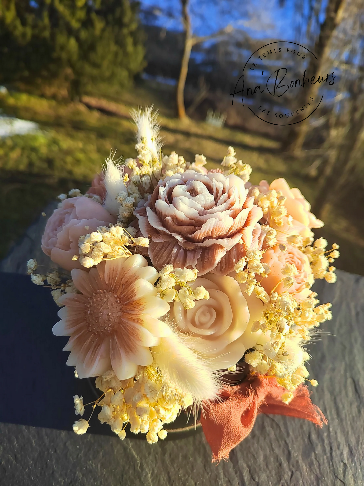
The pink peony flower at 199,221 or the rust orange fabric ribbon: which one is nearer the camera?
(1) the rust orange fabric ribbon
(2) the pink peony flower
2

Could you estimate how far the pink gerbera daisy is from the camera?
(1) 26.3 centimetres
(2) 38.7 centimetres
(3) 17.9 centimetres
3

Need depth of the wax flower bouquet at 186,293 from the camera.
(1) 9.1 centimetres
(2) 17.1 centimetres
2

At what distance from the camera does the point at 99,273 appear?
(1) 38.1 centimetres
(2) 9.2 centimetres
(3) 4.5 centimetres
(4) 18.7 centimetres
4

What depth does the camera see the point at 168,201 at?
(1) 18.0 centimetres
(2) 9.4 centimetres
1

